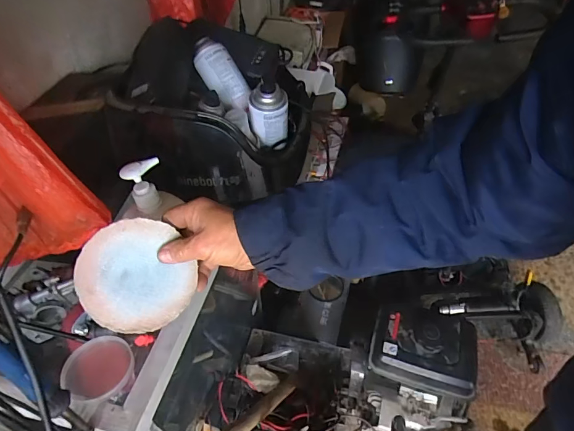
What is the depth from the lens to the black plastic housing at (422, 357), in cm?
93.1
